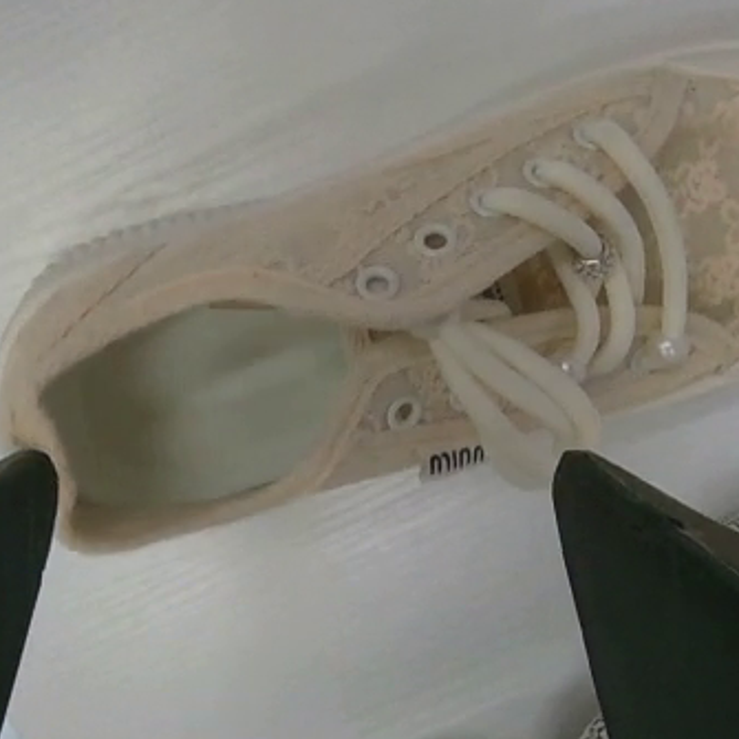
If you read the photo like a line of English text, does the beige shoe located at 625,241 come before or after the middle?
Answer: after
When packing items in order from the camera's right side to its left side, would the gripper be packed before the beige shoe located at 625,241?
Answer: no
